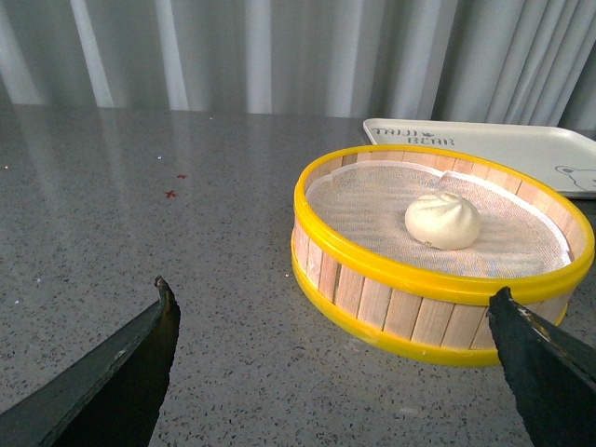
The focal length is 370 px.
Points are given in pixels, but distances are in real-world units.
the spot at pixel (286, 274) / the spot at pixel (145, 396) distance:
22.4 cm.
viewer distance to the spot at pixel (524, 330):
8.5 cm.
the spot at pixel (286, 274) distance to camera:
30.3 cm.
